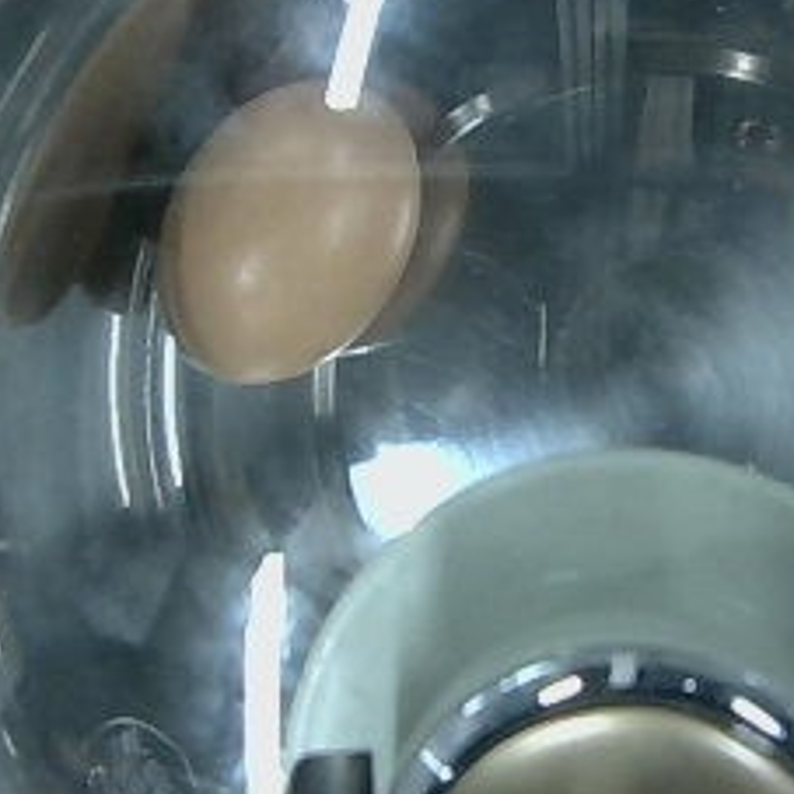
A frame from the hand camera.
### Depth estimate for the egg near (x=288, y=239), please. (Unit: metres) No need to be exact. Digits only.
0.27

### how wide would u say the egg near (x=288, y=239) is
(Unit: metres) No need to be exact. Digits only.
0.04

